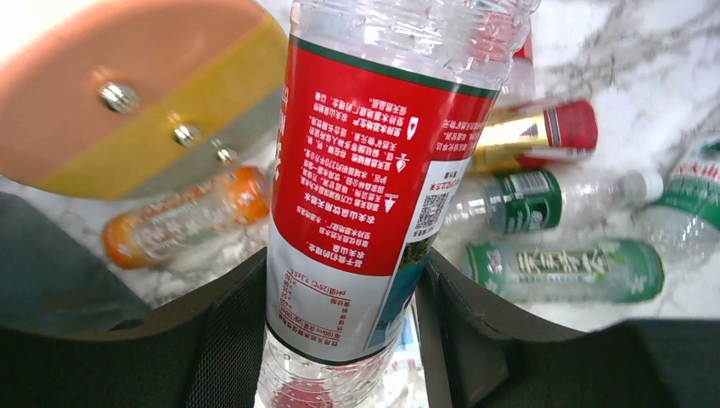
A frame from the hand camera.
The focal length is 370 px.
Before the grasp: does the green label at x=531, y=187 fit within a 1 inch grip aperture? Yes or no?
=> no
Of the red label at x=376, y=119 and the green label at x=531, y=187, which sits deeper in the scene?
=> green label
